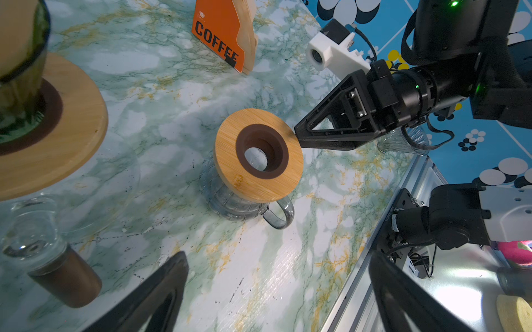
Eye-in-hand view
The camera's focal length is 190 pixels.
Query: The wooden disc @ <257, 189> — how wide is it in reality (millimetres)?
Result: 98 millimetres.
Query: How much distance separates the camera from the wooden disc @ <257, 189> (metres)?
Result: 0.179 metres.
